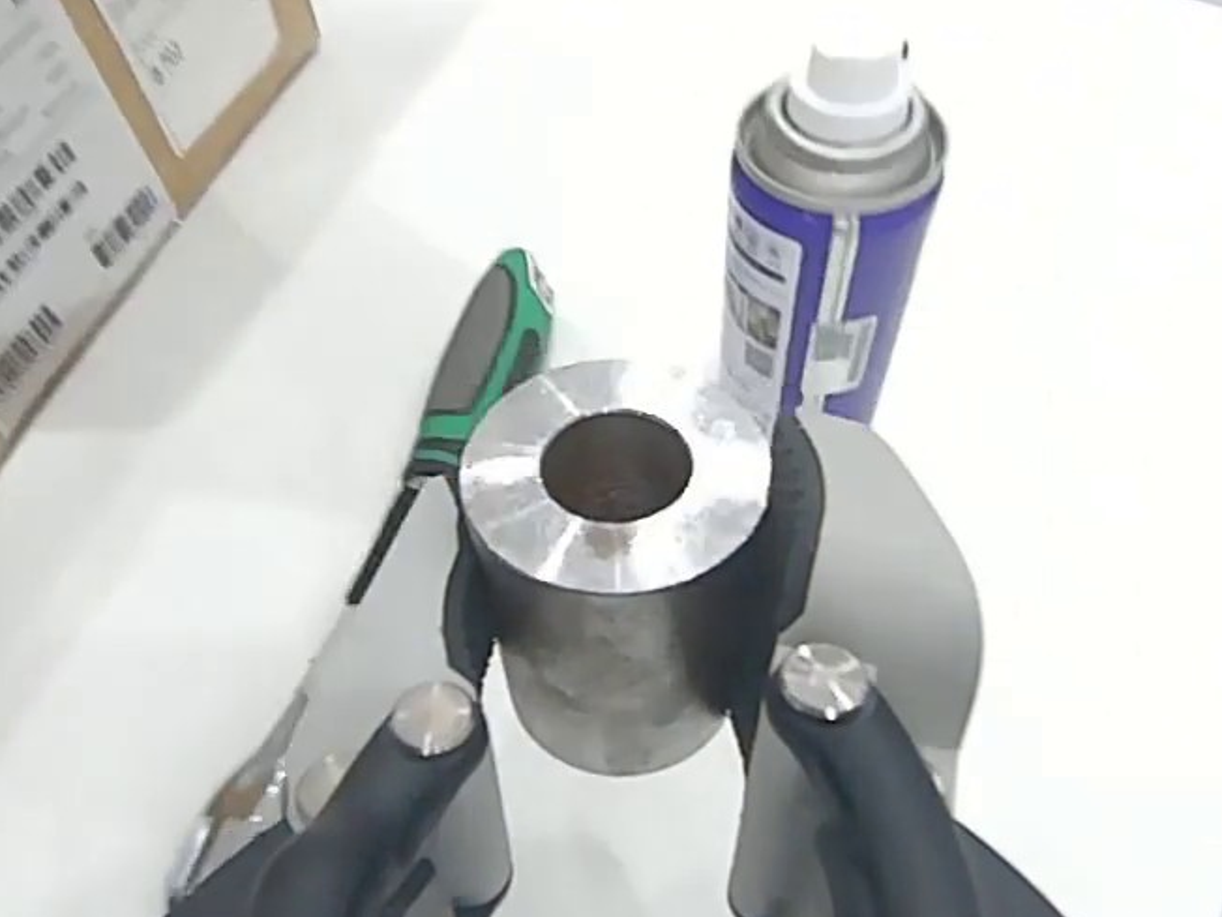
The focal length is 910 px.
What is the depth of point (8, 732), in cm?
22.4
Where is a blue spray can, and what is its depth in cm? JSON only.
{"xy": [829, 244], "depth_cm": 18.4}
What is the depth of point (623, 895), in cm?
19.8
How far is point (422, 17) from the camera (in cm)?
36.7
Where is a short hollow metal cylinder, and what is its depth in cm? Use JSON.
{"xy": [608, 636], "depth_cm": 10.2}
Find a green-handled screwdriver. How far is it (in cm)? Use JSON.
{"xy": [475, 355], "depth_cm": 24.0}
